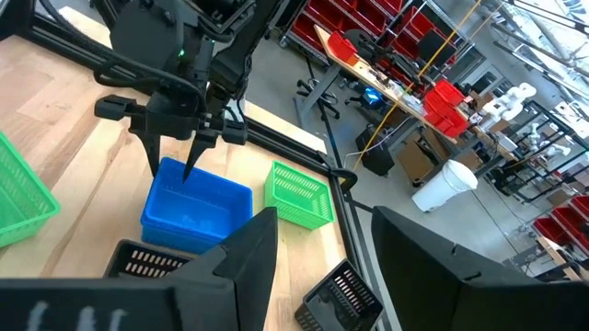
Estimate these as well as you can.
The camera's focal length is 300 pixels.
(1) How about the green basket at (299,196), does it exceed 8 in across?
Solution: no
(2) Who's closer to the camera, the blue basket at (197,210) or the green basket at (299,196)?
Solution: Should be the blue basket.
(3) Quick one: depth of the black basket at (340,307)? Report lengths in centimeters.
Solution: Roughly 52.4 cm.
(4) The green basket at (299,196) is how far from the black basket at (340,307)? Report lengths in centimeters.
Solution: Around 24.4 cm.
